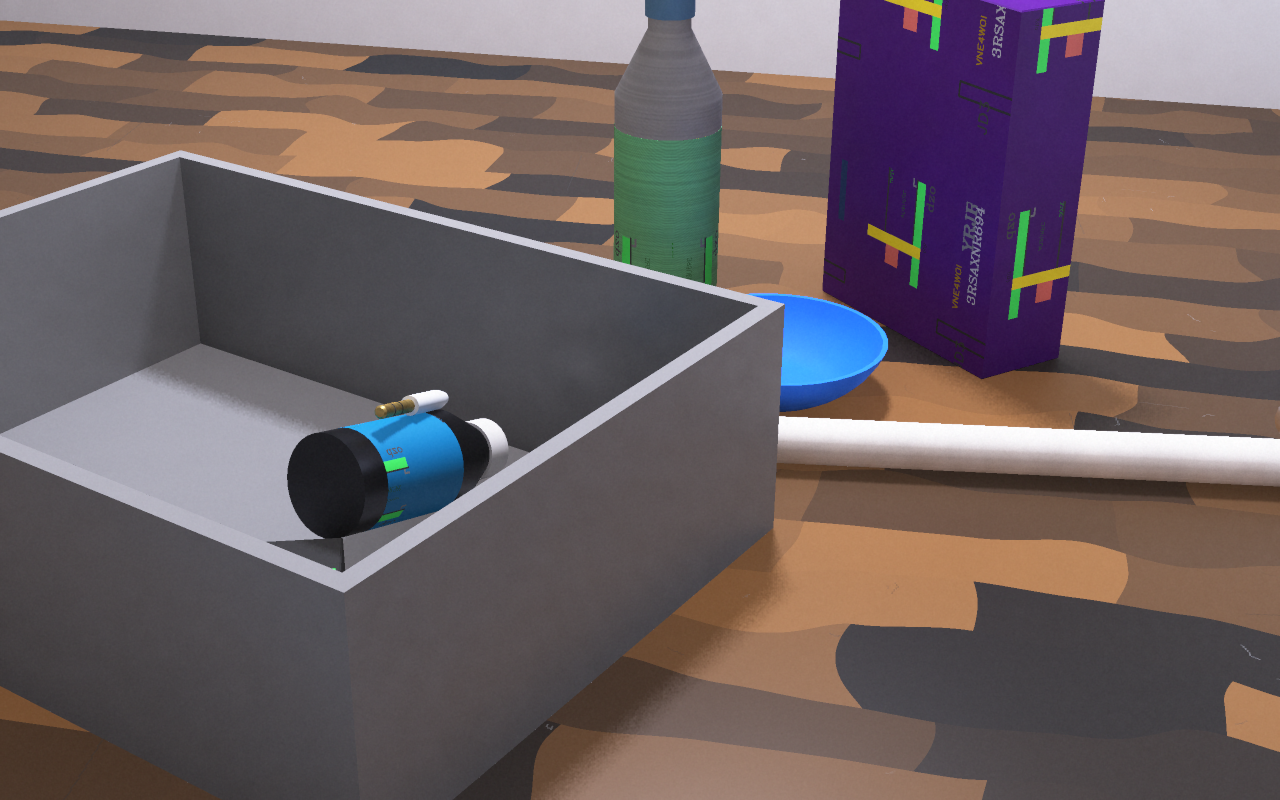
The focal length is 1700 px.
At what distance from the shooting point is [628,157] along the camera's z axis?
1.031 m

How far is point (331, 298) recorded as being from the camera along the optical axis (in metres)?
0.948

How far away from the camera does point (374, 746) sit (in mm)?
603

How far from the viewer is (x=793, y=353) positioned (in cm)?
101.5

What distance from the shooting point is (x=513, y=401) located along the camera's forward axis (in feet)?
2.949

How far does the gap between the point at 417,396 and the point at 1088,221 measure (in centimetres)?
62.9

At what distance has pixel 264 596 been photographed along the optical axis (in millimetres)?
591

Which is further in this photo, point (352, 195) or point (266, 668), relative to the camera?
point (352, 195)

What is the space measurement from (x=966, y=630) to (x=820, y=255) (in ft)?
1.516

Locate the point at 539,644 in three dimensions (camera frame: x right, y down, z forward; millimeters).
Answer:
(-40, 98, 681)

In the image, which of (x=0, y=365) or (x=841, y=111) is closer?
(x=0, y=365)

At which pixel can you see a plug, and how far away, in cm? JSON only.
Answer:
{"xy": [413, 404], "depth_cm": 80.2}

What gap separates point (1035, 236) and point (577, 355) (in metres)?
0.291

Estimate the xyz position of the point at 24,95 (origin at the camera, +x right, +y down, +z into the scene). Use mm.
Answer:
(-545, -270, 1509)

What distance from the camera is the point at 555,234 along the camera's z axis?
1.210 metres

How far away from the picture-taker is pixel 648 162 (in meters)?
1.024

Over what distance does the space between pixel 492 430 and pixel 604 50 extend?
33.41 inches

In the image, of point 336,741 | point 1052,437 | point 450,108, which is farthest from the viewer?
point 450,108
